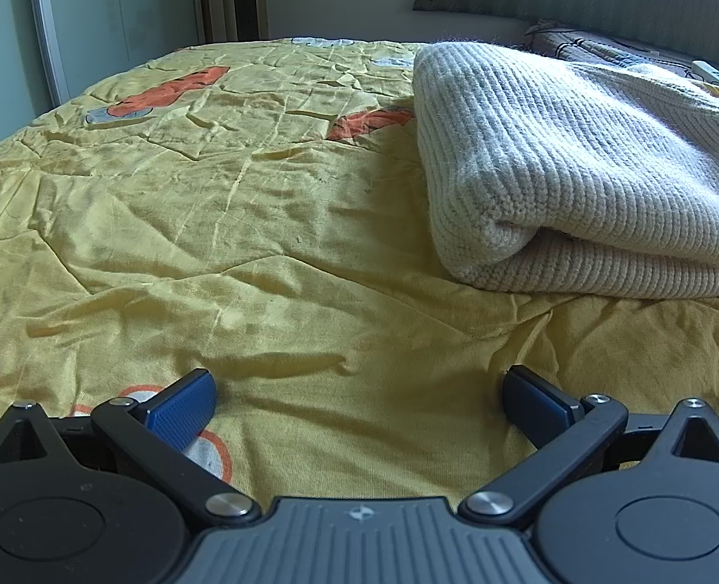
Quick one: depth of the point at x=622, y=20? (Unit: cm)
112.3 cm
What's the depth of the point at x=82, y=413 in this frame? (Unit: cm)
13.1 cm
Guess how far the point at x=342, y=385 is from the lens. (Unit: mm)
148 mm
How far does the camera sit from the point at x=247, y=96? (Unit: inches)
15.2 in
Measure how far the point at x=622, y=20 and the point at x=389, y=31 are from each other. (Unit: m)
0.831 m
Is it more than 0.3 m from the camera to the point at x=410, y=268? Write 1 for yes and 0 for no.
0
